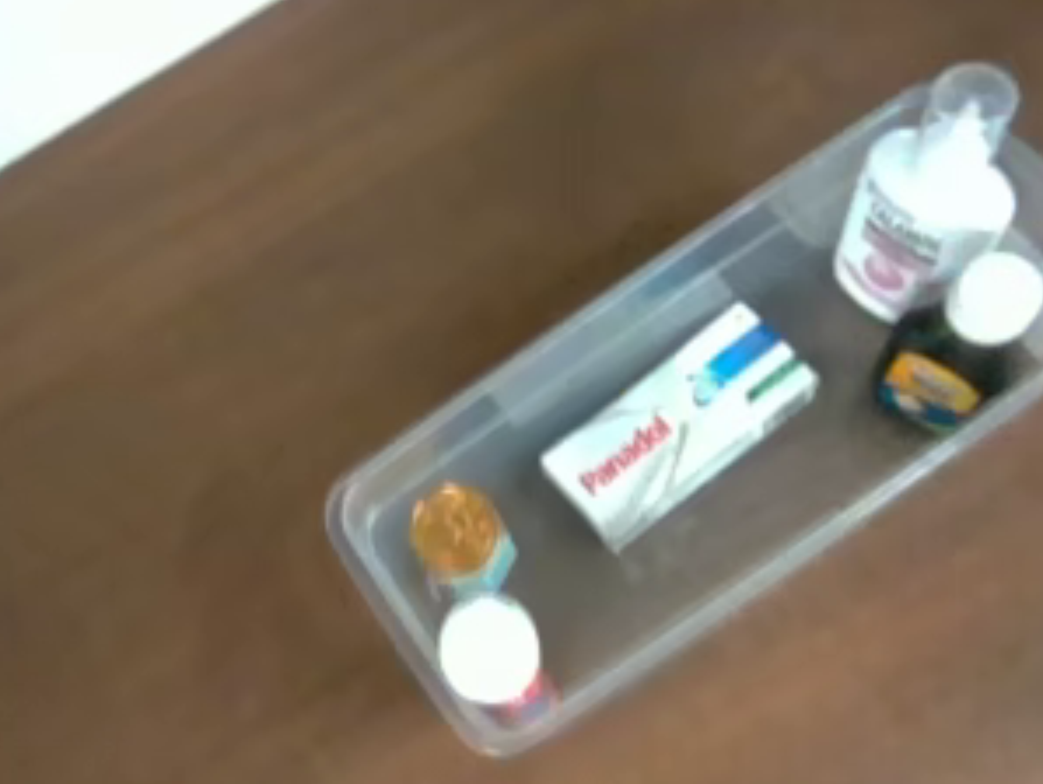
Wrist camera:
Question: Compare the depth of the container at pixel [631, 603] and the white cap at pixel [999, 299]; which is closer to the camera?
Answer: the white cap

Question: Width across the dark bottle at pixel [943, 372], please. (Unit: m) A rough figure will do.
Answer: about 0.05m

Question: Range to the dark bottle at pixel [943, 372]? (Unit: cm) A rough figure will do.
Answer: about 47cm

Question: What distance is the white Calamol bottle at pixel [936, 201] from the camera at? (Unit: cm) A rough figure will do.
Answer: about 45cm

